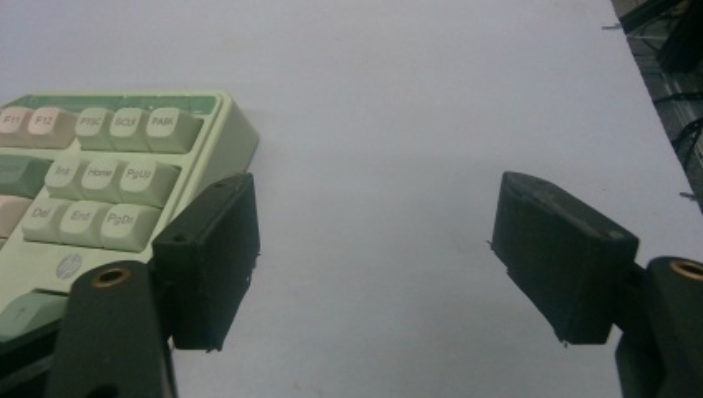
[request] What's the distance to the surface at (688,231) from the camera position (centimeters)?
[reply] It's 13.3 cm away.
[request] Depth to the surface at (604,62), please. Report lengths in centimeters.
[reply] Approximately 18.9 cm.
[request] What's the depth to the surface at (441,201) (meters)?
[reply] It's 0.158 m away.
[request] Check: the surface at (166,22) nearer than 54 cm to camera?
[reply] Yes
